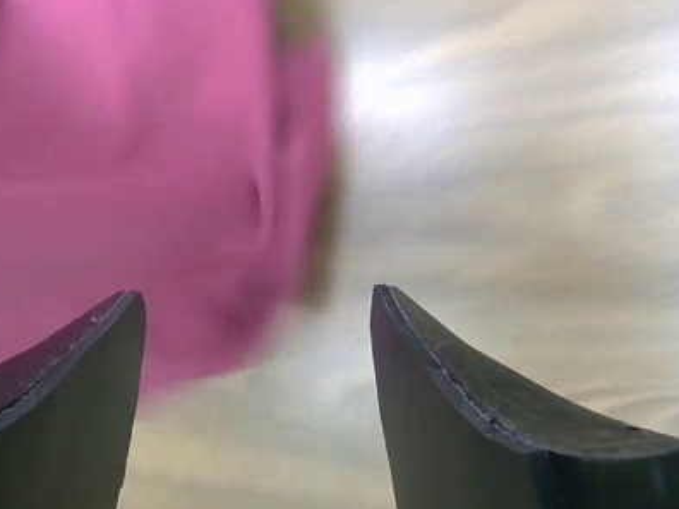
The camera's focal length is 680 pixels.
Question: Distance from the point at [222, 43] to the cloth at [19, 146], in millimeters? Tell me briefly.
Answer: Around 106 mm.

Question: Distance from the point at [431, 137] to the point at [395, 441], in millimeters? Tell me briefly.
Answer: Around 133 mm.

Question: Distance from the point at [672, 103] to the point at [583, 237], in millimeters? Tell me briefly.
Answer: Around 48 mm.

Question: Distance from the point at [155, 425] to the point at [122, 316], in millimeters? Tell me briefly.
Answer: Around 182 mm.

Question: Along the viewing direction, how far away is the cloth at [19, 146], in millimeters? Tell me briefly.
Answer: It's roughly 281 mm from the lens.

